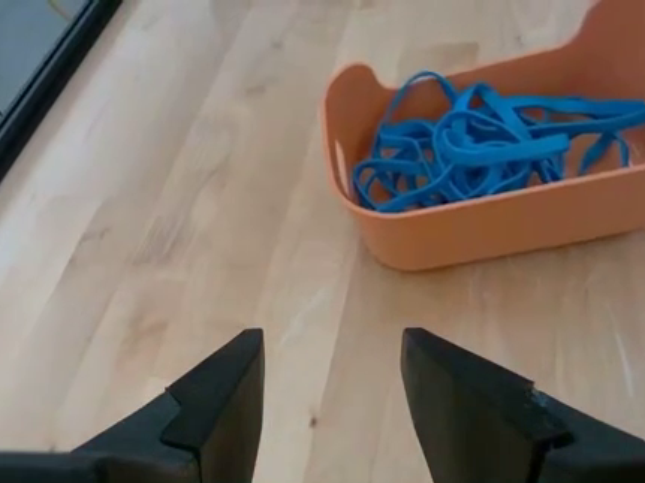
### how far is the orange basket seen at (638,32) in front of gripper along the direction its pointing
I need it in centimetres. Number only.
14.4

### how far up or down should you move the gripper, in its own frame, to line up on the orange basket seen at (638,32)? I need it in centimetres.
up by 8.4

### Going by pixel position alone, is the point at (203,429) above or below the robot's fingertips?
below

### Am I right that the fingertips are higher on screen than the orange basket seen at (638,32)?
no

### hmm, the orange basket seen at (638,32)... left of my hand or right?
right

